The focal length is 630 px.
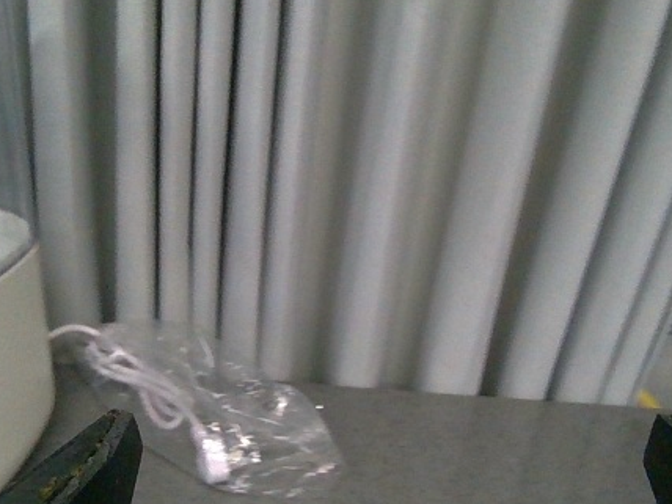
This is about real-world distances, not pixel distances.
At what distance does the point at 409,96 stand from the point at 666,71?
231 mm

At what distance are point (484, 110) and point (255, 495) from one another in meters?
0.385

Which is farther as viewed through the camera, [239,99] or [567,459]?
[567,459]

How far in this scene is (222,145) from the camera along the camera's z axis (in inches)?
21.62

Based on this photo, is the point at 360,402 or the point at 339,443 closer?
the point at 339,443

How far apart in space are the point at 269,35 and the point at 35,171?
234 mm

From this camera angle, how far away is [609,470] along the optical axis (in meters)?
0.579

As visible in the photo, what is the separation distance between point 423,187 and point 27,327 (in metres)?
0.365

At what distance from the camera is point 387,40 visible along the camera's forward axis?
1.811 feet

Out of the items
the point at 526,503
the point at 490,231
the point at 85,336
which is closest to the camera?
the point at 526,503

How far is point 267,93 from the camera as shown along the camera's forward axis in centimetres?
53.8

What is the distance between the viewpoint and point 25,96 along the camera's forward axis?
528mm

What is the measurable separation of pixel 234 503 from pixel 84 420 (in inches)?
6.25

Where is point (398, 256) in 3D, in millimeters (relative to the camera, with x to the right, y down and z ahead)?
(60, 5, 611)

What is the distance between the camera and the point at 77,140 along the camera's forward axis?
0.534m

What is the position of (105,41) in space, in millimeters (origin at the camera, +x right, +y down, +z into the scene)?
(-193, -176, 531)

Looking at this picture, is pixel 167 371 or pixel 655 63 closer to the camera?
pixel 167 371

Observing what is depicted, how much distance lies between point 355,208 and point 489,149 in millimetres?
133

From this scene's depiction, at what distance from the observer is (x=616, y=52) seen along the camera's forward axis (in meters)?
0.551

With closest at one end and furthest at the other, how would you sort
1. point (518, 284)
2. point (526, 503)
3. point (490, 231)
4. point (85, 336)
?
point (526, 503) < point (85, 336) < point (490, 231) < point (518, 284)

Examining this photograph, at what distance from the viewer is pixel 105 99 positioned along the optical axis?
54.4 centimetres

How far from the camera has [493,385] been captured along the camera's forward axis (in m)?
0.680

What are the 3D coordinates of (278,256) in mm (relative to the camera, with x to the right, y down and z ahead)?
(-54, 5, 590)
